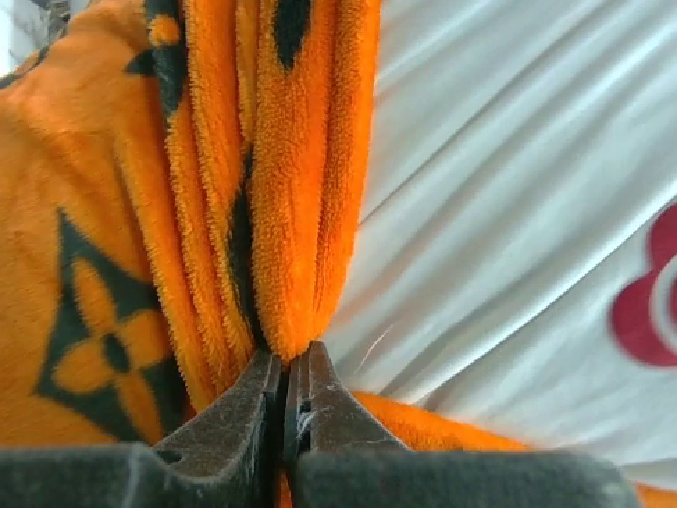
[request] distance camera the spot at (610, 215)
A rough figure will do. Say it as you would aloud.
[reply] Fifteen centimetres.
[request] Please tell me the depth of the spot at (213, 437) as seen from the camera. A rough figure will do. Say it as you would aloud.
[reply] Eight centimetres.
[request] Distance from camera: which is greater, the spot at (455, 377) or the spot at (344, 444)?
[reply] The spot at (455, 377).
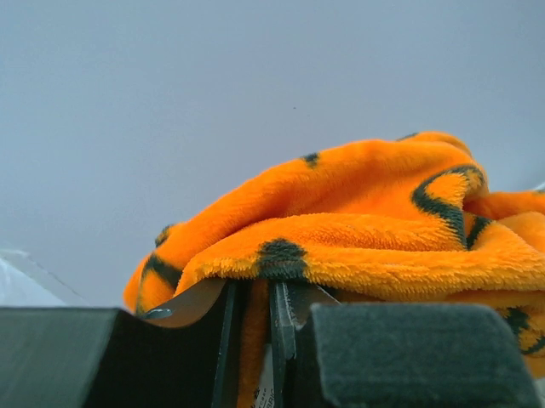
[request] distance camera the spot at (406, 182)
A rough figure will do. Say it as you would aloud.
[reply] Fifteen centimetres.
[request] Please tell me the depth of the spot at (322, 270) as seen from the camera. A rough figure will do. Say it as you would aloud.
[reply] Ten centimetres.
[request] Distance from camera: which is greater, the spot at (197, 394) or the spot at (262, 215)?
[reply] The spot at (262, 215).
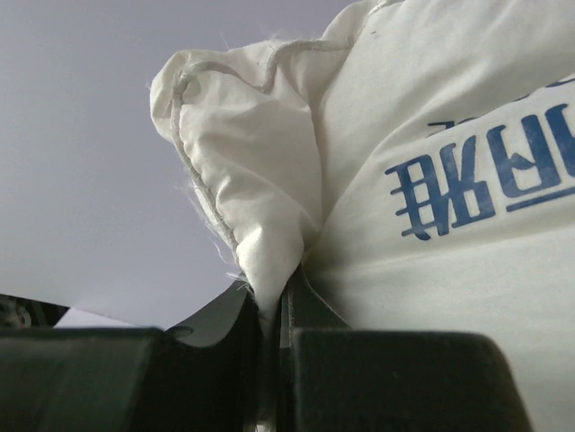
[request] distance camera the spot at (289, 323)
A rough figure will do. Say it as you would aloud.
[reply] Eight centimetres.
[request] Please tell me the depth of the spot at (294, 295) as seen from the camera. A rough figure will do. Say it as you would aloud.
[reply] Ten centimetres.
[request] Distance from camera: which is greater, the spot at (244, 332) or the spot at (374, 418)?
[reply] The spot at (244, 332).
